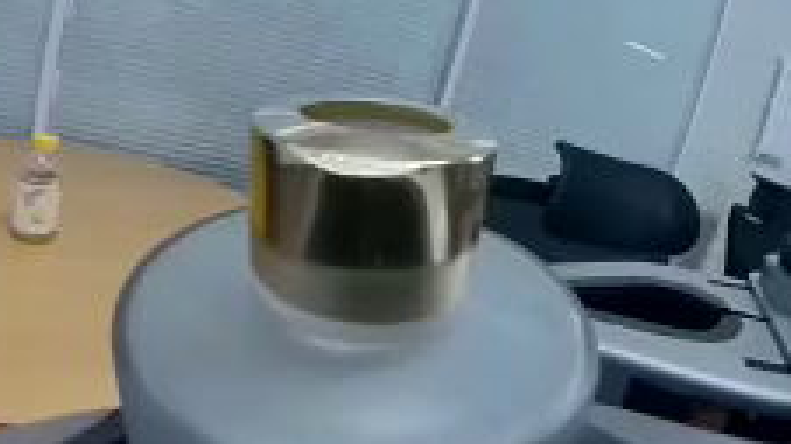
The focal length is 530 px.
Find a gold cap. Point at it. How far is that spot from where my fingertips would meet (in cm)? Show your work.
Where the fingertips would meet: pixel (378, 397), depth ≈ 11.0 cm
Gold cap: pixel (369, 208), depth ≈ 4.9 cm
Forward = object depth - fingertip depth = 4.9 - 11.0 = -6.1 cm
Right of the fingertips ≈ -0.5 cm
Down from the fingertips ≈ -4.8 cm
Total distance = √(forward² + right² + down²) = √((-6.1)² + (-0.5)² + (-4.8)²) = 7.8 cm
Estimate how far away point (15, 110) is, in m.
1.250
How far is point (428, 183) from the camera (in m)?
0.049
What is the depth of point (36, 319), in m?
0.584
